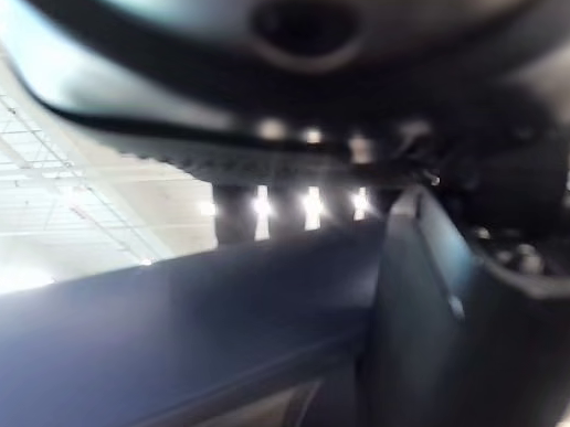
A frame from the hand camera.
- quick q: pixel (x=73, y=399) under 3 cm from the cam?
- No.
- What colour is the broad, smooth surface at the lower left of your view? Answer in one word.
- Blue
- distance from camera to the spot seen at (x=154, y=344)? No need to be exact.
- About 7 cm from the camera.
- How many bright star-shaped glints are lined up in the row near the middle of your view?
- There are four bright glints in the row.
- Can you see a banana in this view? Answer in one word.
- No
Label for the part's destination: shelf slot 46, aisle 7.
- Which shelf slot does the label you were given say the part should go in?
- The part should go in shelf slot 46.
